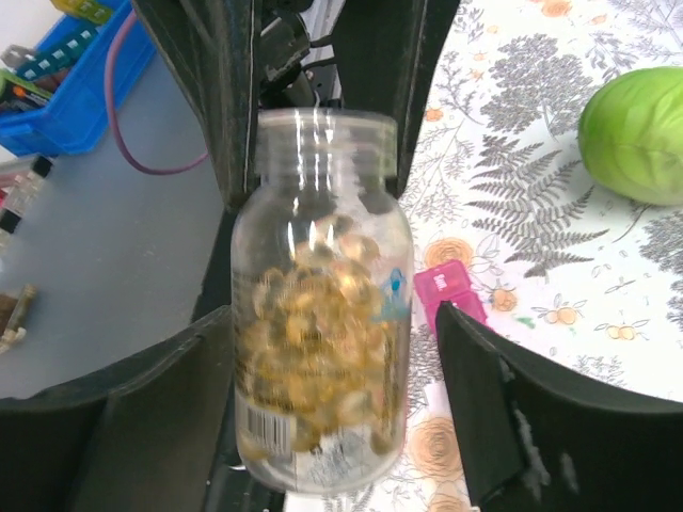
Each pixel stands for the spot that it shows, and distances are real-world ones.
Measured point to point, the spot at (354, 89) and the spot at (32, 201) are 70.1 centimeters apart.
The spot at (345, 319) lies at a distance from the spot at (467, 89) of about 41.5 centimeters.
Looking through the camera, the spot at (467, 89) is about 43.7 centimeters away.
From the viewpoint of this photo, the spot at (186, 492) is 10.0 centimeters away.
